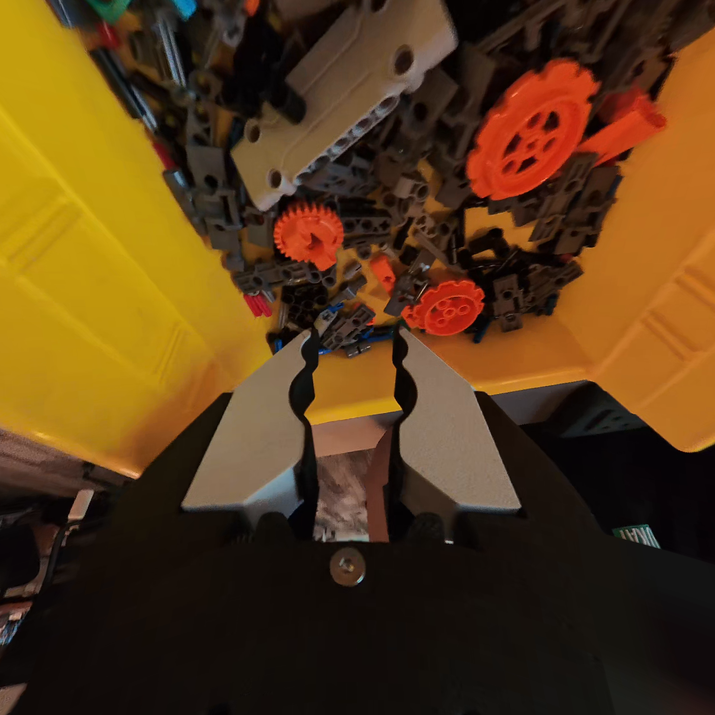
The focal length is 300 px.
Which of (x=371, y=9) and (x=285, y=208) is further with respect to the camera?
(x=285, y=208)

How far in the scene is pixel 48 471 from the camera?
6.312ft

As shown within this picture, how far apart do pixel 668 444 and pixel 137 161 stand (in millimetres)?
502

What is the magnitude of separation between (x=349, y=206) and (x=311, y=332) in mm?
57

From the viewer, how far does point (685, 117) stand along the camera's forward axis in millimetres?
104

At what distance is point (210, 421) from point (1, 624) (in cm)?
351.1

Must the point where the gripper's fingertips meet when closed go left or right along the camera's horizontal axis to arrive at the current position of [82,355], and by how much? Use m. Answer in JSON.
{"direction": "left", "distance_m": 0.069}

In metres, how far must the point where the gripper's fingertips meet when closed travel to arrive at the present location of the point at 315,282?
0.032

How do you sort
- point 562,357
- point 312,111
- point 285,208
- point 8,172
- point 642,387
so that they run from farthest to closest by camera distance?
point 562,357, point 642,387, point 285,208, point 312,111, point 8,172

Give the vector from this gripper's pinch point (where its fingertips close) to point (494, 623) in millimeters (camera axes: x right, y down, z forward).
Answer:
(21, 53, -109)

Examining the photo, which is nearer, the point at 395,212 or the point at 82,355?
the point at 82,355

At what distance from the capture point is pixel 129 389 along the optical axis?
0.089 m

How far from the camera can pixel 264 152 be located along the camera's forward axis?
9.8 cm

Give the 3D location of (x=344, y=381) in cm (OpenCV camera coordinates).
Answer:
(-0.8, 1.5, 19.0)

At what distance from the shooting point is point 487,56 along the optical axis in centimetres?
8.0

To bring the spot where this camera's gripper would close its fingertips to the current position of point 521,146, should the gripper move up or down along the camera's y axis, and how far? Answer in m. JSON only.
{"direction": "up", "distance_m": 0.056}

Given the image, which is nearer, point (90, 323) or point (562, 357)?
point (90, 323)

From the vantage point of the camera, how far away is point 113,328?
0.279ft

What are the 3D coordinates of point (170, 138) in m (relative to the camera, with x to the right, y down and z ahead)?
(-0.064, -0.075, 0.103)

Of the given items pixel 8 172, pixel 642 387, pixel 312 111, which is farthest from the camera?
pixel 642 387

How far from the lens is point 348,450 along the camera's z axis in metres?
0.359

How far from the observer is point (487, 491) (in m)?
0.065

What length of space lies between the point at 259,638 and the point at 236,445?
42 millimetres

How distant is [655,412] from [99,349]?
225mm

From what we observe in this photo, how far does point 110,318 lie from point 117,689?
8.1 centimetres

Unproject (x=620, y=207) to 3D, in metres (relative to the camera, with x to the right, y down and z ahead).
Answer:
(0.118, -0.067, 0.135)

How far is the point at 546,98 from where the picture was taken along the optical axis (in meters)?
0.087
